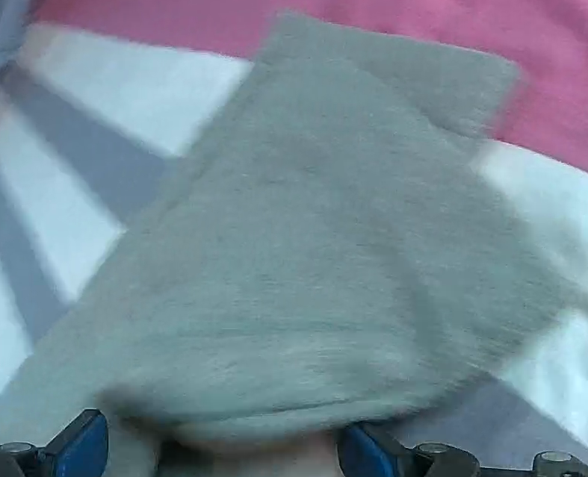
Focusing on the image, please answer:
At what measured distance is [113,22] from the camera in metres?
0.45

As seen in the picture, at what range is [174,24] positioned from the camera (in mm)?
357

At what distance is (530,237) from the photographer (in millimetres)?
138

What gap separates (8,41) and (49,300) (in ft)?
1.85

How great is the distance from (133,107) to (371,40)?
190mm

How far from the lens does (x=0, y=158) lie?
1.724 feet

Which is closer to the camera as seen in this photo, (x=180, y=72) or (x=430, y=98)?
(x=430, y=98)

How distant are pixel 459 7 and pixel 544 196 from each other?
93 millimetres

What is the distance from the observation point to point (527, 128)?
161mm

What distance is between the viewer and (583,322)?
130 millimetres

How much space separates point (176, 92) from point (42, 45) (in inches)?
15.10

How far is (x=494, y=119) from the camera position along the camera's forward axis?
0.554ft

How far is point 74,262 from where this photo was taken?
32.2 cm

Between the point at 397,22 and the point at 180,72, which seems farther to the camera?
the point at 180,72

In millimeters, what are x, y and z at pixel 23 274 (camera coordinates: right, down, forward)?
(-197, 24, 374)

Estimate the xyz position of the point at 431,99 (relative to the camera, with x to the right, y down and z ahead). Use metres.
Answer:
(0.048, -0.048, 0.184)

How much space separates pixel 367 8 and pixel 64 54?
0.39 meters

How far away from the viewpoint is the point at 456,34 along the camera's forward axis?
0.639 feet

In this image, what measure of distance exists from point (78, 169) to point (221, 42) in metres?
0.14

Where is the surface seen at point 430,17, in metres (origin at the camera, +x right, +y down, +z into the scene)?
(0.056, -0.088, 0.206)
